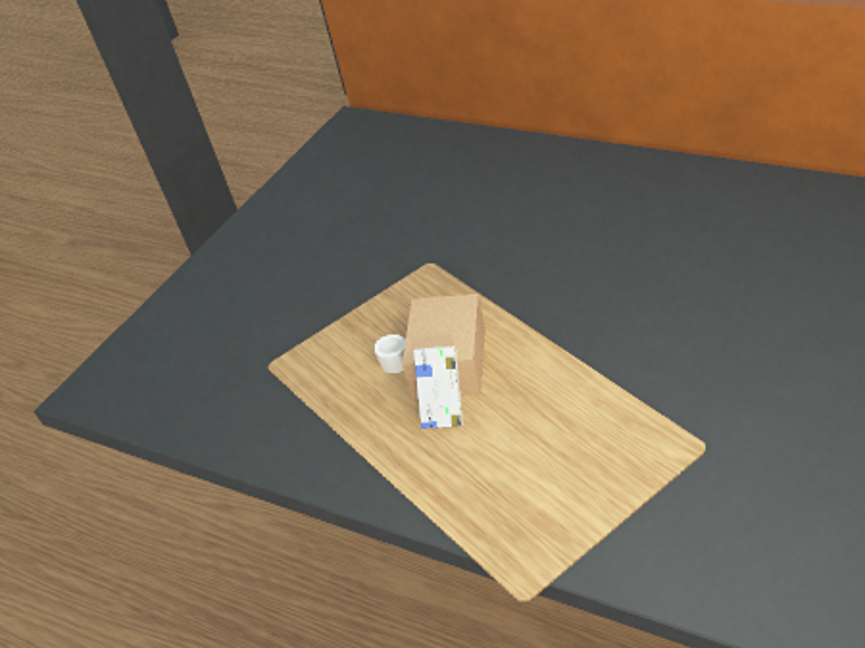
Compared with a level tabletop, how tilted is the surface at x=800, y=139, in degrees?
90 deg
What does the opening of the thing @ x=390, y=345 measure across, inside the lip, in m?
0.026 metres
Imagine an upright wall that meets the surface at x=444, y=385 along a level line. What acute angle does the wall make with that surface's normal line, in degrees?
53 deg
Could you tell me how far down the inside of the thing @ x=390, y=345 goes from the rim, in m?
0.021 metres
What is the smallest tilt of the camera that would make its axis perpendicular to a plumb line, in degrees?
41 deg
